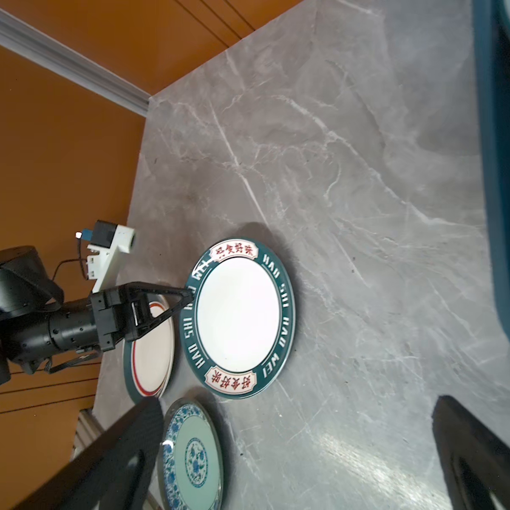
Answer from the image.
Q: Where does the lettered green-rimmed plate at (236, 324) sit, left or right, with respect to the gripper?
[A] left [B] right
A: [A]
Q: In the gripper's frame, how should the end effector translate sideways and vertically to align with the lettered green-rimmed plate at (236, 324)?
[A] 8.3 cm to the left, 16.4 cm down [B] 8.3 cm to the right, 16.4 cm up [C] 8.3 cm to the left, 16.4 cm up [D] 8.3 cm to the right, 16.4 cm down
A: [A]
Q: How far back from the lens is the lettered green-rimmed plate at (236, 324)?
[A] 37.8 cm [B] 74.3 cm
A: [A]
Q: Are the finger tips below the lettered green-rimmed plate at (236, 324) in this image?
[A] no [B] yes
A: [B]
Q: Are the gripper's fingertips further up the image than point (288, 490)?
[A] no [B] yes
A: [B]
